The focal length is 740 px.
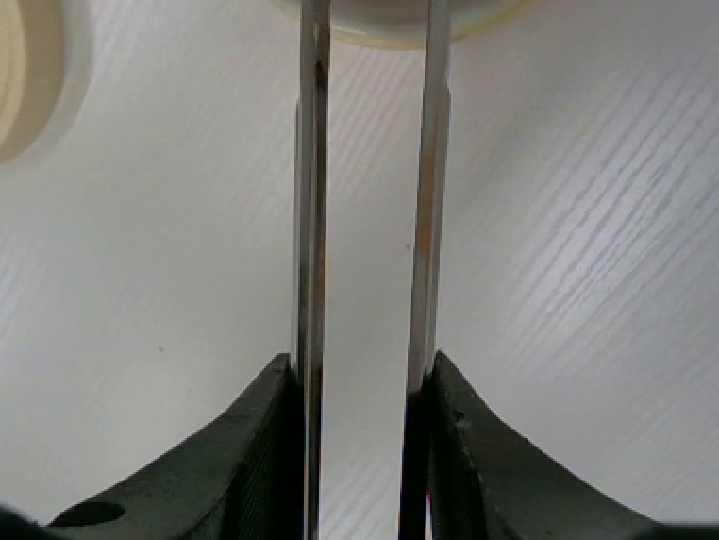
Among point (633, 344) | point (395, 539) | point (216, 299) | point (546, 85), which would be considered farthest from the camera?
point (395, 539)

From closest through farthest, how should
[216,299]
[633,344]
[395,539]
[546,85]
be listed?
1. [546,85]
2. [633,344]
3. [216,299]
4. [395,539]

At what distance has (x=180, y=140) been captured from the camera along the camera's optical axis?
264 mm

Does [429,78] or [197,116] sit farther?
[197,116]

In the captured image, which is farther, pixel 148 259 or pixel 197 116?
pixel 148 259

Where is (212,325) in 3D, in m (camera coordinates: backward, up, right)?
(-0.292, -0.022, -0.058)

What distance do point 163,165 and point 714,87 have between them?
186 mm

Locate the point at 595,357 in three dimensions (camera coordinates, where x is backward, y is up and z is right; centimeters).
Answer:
(-26.1, -3.1, 8.4)

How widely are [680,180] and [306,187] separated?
12.4 centimetres

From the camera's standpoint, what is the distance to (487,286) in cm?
25.9

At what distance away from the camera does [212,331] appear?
0.963 ft

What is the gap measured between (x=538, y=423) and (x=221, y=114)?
0.529ft

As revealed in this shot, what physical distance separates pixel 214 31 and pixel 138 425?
171mm

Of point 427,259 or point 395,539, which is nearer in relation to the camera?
point 427,259

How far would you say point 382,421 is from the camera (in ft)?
0.957

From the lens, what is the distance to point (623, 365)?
10.20 inches

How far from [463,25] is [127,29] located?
0.129 m

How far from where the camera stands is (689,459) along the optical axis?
26.8 cm

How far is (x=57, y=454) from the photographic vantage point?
1.114 ft

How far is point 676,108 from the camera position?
0.730 feet

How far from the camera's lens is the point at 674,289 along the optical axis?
0.245 m

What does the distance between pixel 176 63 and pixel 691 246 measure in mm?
183

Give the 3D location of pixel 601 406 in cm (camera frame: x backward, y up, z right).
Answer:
(-26.8, -5.0, 8.8)
